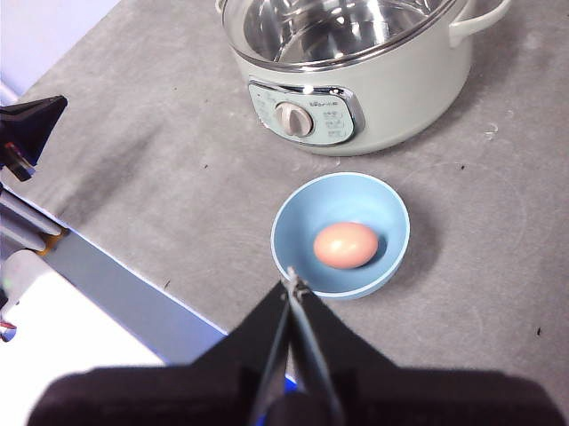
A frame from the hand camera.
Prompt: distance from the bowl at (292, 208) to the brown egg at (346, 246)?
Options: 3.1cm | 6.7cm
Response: 6.7cm

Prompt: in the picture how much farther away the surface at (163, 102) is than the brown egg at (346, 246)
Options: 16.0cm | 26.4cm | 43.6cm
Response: 26.4cm

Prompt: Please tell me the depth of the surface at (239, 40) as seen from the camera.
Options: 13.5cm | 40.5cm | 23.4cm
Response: 40.5cm

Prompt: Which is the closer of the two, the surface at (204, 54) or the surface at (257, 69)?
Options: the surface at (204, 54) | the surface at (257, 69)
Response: the surface at (257, 69)

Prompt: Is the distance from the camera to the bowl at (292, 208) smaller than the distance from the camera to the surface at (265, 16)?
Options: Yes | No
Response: Yes

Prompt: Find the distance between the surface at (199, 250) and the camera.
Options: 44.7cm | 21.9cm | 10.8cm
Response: 44.7cm

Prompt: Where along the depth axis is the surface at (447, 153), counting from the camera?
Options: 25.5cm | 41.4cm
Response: 41.4cm

